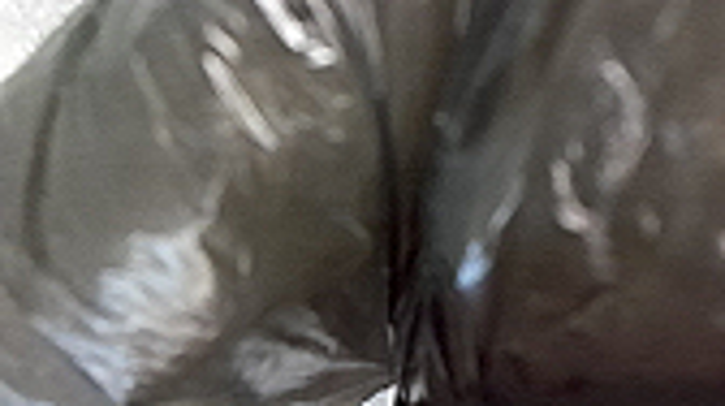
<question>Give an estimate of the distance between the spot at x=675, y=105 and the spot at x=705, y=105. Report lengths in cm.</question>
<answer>0.5 cm.</answer>
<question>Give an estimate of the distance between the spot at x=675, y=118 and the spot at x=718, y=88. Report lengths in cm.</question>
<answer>0.8 cm.</answer>
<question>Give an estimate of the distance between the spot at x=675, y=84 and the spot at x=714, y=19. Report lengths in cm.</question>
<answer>1.2 cm.</answer>
